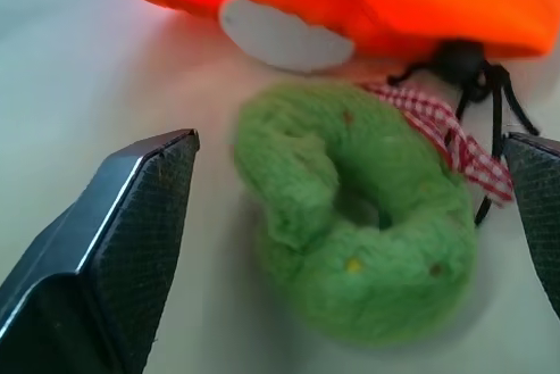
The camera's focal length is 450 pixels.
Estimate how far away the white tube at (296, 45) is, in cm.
13.6
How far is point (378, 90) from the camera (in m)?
0.128
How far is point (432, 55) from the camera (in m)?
0.139
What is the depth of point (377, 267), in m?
0.092
